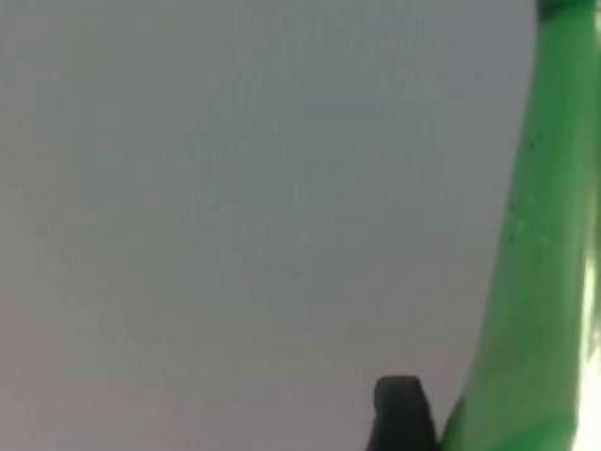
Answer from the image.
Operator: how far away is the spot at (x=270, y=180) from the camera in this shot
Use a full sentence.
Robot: The spot at (x=270, y=180) lies at roughly 0.230 metres from the camera.
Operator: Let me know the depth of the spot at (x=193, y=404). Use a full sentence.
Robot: The spot at (x=193, y=404) sits 0.249 metres from the camera.
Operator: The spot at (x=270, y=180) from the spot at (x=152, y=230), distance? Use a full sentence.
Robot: The spot at (x=270, y=180) and the spot at (x=152, y=230) sit about 0.037 metres from each other.
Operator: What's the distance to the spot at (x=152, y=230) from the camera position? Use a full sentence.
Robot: The spot at (x=152, y=230) appears at a camera distance of 0.224 metres.
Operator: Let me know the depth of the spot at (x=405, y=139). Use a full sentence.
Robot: Measured from the camera, the spot at (x=405, y=139) is 0.240 metres away.
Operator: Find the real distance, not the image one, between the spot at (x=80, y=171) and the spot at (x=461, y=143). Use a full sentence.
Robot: Taking depth into account, the spot at (x=80, y=171) and the spot at (x=461, y=143) are 0.116 metres apart.
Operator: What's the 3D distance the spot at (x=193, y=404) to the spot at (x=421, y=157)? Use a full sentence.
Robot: The vector from the spot at (x=193, y=404) to the spot at (x=421, y=157) has a length of 0.105 metres.
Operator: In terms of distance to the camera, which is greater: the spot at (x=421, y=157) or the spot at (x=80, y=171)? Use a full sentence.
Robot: Seen from the camera, of the spot at (x=421, y=157) and the spot at (x=80, y=171) the further one is the spot at (x=421, y=157).
